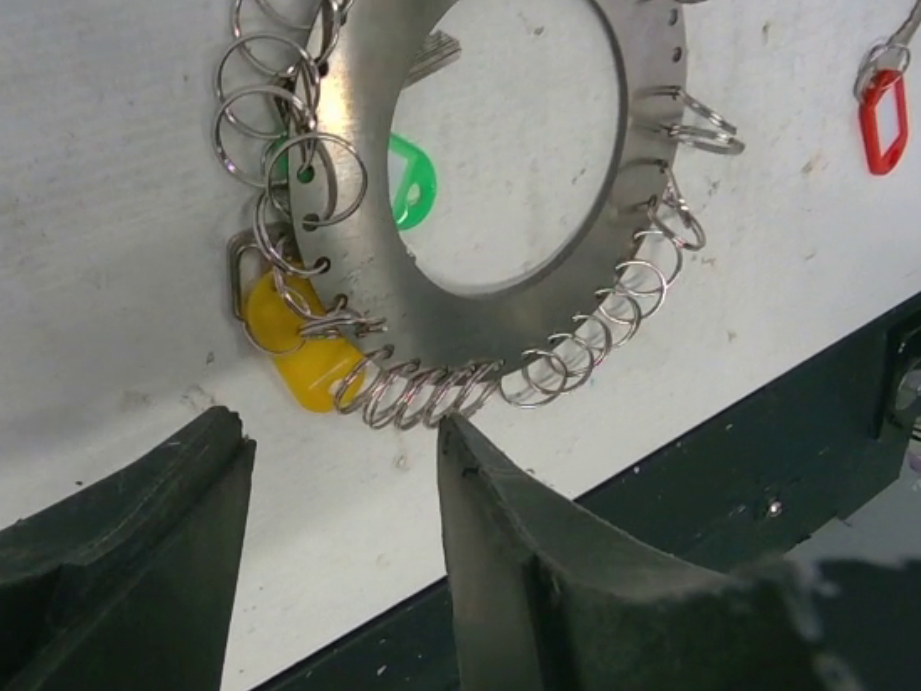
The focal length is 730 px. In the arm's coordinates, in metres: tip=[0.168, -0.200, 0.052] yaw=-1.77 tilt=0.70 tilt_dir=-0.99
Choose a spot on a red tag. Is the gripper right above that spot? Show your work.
Red tag: at (883, 131)
Spot straight below the gripper: (258, 349)
Error right in the image ≈ 0.269 m
Error up in the image ≈ 0.037 m
Image right, in the arm's axes = (cos(yaw), sin(yaw)) = (cos(-1.77), sin(-1.77)) = (-0.198, -0.980)
Image up, in the arm's axes = (-sin(yaw), cos(yaw)) = (0.980, -0.198)
Move = error right × image right + error up × image up = 0.269 × (-0.198, -0.980) + 0.037 × (0.980, -0.198) = (-0.017, -0.271) m
Target = tip + move = (0.168, -0.200) + (-0.017, -0.271) = (0.151, -0.471) m
Length of the move = √((-0.017)² + (-0.271)²) = 0.272 m
Lined up (within 0.02 m)? 0.272 ≥ 0.02, so no
